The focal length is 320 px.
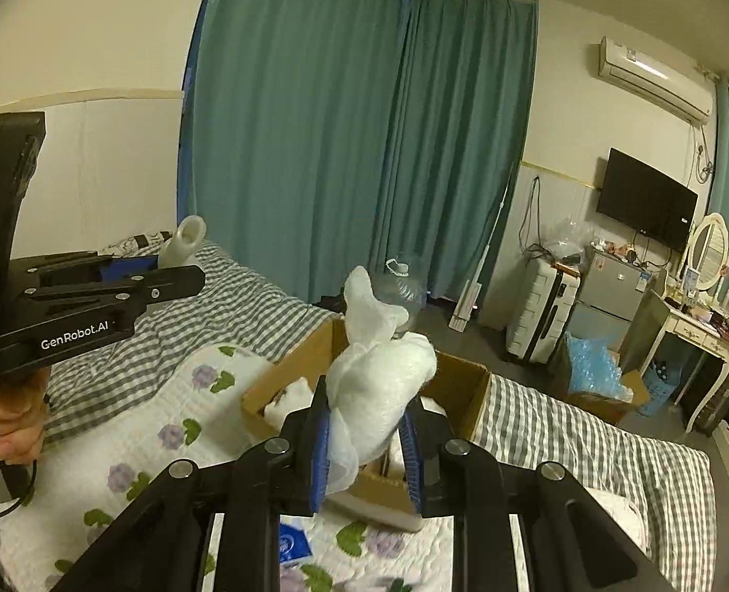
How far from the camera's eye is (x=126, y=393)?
35.3cm

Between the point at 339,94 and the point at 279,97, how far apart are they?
45.0cm

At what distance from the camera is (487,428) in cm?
41.6

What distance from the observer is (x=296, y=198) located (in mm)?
1497

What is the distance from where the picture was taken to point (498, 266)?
202.1cm

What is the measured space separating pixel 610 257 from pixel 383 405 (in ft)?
5.929

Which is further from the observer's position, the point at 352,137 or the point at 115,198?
the point at 352,137

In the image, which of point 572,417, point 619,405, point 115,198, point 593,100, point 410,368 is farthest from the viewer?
point 593,100

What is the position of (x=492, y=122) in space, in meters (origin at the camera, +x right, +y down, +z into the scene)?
(0.848, -1.160, 1.775)

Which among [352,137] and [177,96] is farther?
[352,137]

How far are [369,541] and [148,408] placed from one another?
1.169ft

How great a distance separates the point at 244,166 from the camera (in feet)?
3.754

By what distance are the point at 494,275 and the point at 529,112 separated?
1.150 metres

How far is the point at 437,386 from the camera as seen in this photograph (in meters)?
0.397

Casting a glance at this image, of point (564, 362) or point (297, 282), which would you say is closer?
point (564, 362)

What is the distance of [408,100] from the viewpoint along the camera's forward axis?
76.20 inches

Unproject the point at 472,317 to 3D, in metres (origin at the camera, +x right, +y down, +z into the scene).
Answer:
(0.775, 0.154, 2.200)

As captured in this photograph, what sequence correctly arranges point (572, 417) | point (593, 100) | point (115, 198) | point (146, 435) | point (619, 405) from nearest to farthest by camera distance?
1. point (146, 435)
2. point (572, 417)
3. point (115, 198)
4. point (619, 405)
5. point (593, 100)

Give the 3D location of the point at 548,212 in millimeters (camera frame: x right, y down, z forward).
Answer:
(1170, -537, 1745)

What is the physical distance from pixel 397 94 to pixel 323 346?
6.944ft

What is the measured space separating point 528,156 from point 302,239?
1.502 m

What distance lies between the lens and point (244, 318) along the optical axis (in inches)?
23.35

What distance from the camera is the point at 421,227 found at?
7.380 feet
